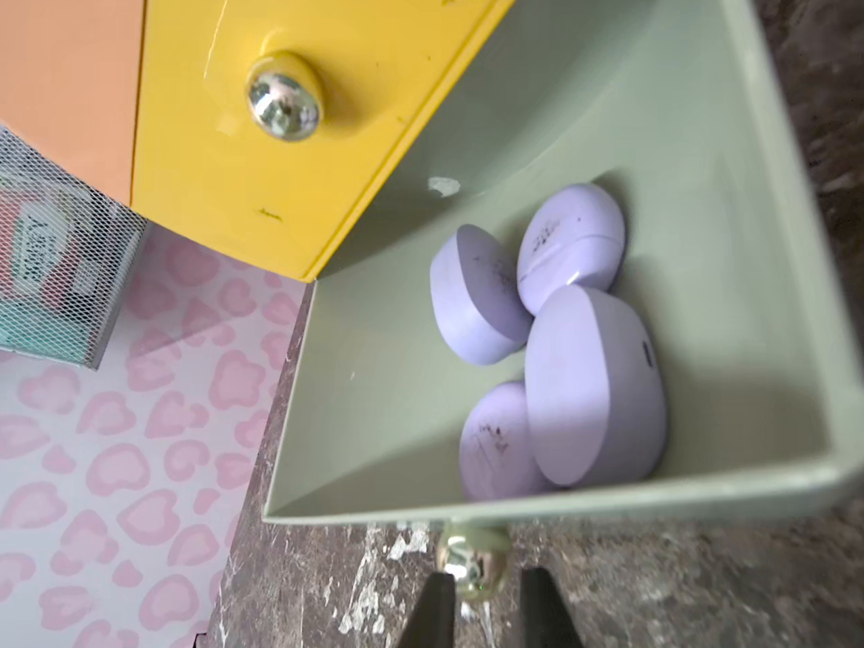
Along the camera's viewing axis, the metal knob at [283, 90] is 12 cm out.
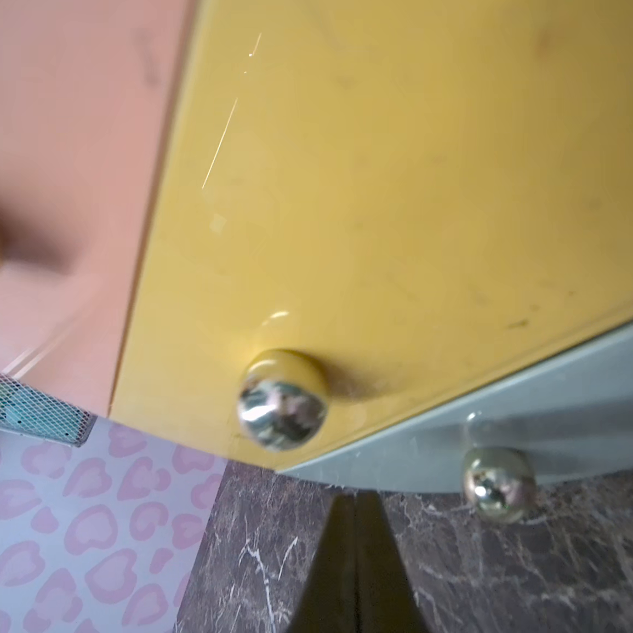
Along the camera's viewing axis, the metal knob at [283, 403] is 8 cm out.
